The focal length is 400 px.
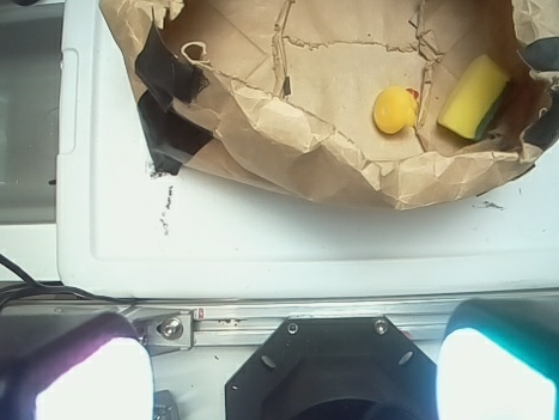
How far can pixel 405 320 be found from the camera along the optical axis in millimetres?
292

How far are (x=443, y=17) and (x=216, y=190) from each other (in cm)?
22.2

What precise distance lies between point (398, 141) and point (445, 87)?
0.056 m

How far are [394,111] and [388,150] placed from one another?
2.9cm

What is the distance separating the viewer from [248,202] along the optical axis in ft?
0.966

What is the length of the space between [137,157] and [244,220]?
0.095 metres

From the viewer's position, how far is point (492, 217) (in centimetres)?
29.1

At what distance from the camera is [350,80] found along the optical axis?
0.301m

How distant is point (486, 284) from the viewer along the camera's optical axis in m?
0.287

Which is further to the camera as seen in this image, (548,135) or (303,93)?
(303,93)

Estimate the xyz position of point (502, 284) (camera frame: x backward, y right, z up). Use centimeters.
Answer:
(-28.6, 16.5, -5.5)

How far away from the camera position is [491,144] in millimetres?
266

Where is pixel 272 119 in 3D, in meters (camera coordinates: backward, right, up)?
(-0.179, -0.003, 0.041)

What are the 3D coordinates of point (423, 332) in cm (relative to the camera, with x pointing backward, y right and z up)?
(-29.1, 10.6, -9.1)

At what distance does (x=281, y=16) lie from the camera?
0.307 meters

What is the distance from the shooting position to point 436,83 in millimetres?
294

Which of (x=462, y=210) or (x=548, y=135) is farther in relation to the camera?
(x=462, y=210)

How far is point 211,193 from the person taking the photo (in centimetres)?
29.5

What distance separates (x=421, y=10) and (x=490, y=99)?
0.296 ft

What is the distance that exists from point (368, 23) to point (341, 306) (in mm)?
220
